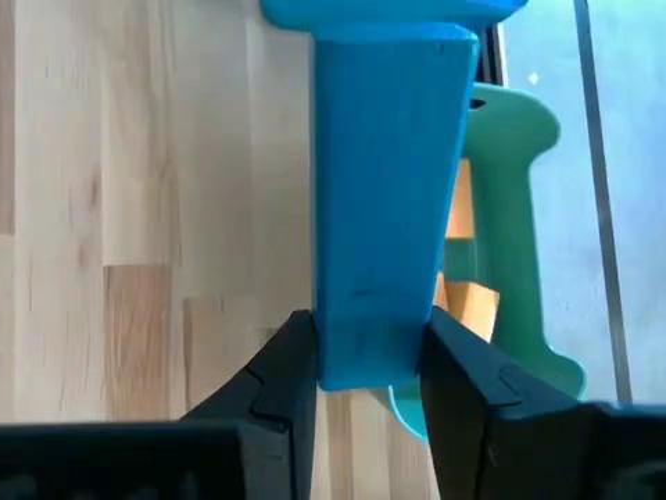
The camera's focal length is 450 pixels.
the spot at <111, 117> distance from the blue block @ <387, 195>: 248 mm.
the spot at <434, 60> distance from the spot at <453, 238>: 282 mm.
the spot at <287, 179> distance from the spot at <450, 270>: 142 mm.
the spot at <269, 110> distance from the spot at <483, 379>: 275 mm.
